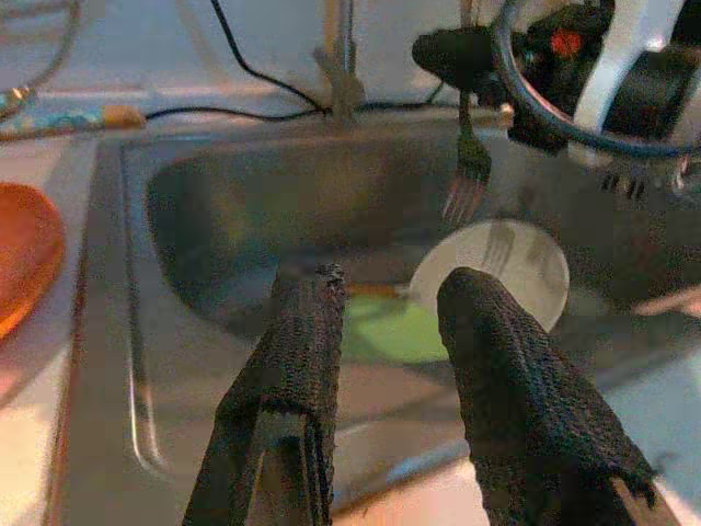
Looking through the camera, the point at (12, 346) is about 18.0 cm away.
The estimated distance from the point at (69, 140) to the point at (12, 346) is 32.2 cm.
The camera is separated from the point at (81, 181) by 34.9 cm.
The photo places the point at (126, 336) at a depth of 18.4 cm.
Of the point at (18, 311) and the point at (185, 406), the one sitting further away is the point at (18, 311).
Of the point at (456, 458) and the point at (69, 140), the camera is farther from the point at (69, 140).
